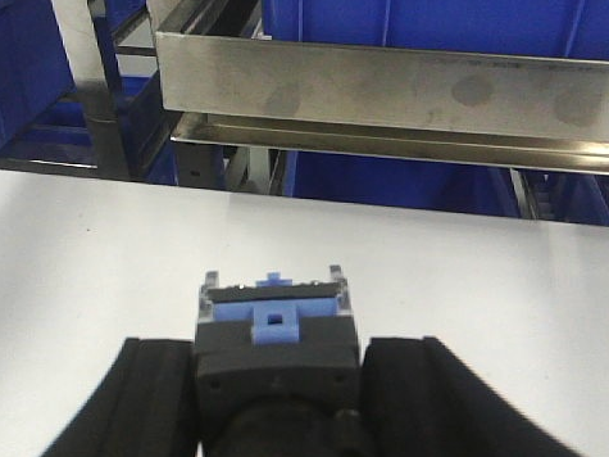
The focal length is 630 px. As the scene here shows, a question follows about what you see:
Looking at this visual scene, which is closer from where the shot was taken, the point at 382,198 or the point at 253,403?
the point at 253,403

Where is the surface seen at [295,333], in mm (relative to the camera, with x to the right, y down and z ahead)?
(-2, 18, 109)

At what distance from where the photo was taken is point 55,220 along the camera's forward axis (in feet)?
1.972

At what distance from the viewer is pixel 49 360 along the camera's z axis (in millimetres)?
499

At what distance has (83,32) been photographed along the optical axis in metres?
0.618

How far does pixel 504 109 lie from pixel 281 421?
0.456 metres

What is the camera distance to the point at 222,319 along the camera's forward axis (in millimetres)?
116

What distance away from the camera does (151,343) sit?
112 mm

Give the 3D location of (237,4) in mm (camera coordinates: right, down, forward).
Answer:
(-69, -233, 653)

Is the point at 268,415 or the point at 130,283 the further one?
the point at 130,283

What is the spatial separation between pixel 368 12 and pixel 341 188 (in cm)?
72.2

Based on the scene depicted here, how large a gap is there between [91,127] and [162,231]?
18.9cm

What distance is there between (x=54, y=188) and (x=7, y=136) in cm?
16.8

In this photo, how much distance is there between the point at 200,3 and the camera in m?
0.560

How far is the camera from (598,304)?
54.6cm

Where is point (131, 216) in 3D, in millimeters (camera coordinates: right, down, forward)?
(-167, -12, 605)

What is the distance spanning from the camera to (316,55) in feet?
1.632

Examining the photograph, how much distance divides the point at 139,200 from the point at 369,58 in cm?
27.0

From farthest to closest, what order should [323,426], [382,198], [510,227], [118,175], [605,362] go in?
1. [382,198]
2. [118,175]
3. [510,227]
4. [605,362]
5. [323,426]

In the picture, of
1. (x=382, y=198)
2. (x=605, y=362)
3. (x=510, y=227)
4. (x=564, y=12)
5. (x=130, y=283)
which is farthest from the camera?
(x=382, y=198)

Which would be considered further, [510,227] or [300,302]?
[510,227]

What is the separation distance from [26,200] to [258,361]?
1.906 feet

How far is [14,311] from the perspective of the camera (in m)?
0.529
